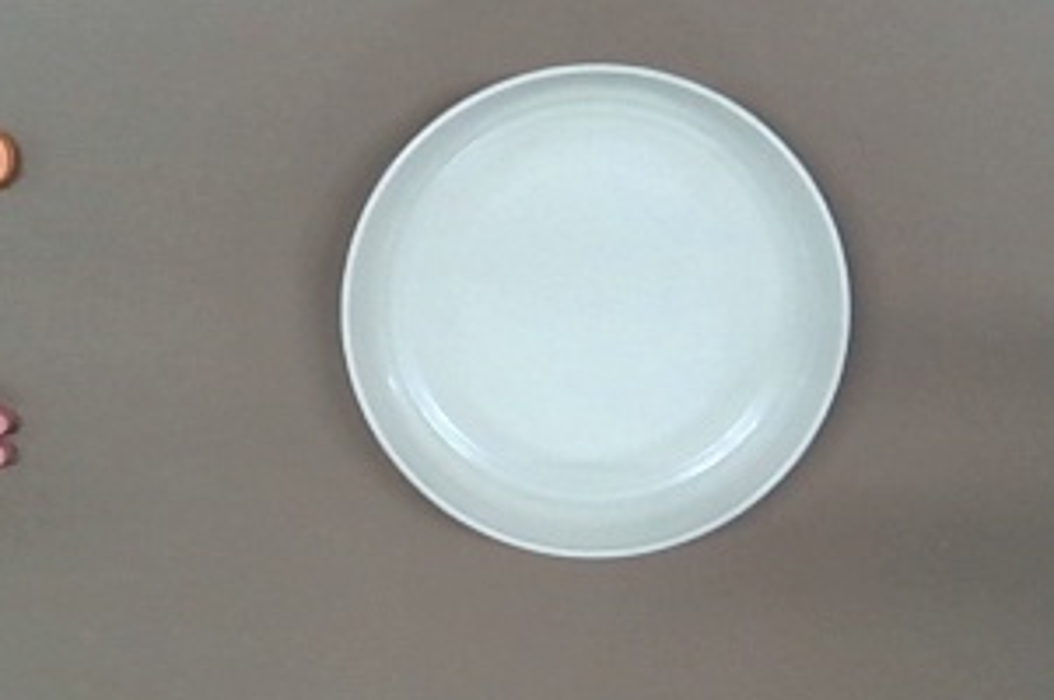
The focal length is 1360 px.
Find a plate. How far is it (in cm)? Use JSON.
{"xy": [593, 299], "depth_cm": 55.0}
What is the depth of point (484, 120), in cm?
52.1
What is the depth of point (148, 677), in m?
0.592
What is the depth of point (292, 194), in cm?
54.1
